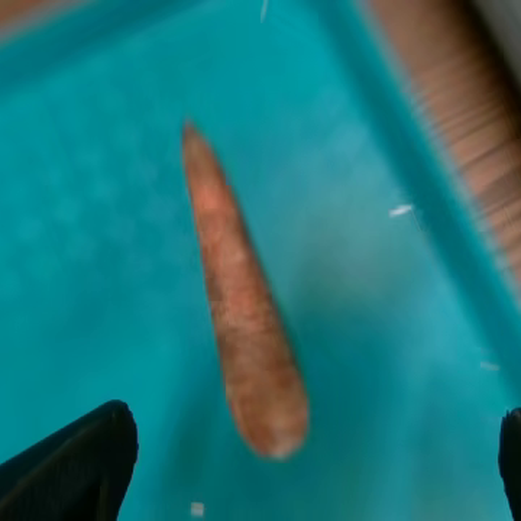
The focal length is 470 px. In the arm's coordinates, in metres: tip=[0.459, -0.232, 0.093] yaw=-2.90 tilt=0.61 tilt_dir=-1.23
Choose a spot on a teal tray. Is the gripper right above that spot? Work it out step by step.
Teal tray: pixel (34, 310)
Going straight down, the gripper lands at: (330, 384)
Gap right in the picture ≈ -0.121 m
Gap up in the picture ≈ 0.027 m
Picture right, in the arm's axes = (cos(yaw), sin(yaw)) = (cos(-2.90), sin(-2.90)) = (-0.971, -0.239)
Picture up, in the arm's axes = (-sin(yaw), cos(yaw)) = (0.239, -0.971)
Move = gap right × picture right + gap up × picture up = -0.121 × (-0.971, -0.239) + 0.027 × (0.239, -0.971) = (0.124, 0.003) m
Goal = tip + move = (0.459, -0.232) + (0.124, 0.003) = (0.583, -0.229) m
Length of the move = √(0.124² + 0.003²) = 0.124 m
Lined up (within 0.02 m)? 0.124 ≥ 0.02, so no
